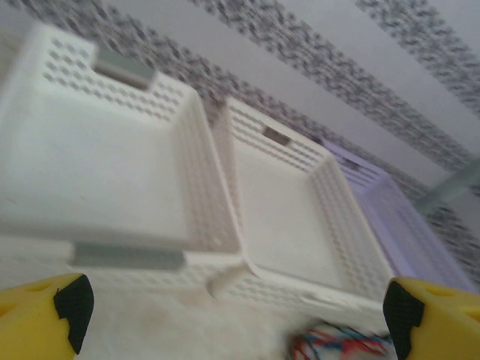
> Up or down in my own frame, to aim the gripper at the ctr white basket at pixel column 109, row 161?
Down
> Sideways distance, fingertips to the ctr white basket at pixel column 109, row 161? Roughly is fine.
Left: 158 mm
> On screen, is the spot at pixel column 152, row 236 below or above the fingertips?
Above
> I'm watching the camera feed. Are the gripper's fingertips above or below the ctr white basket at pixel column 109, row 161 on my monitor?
Below
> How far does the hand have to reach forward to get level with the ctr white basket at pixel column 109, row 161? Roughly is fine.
Approx. 266 mm
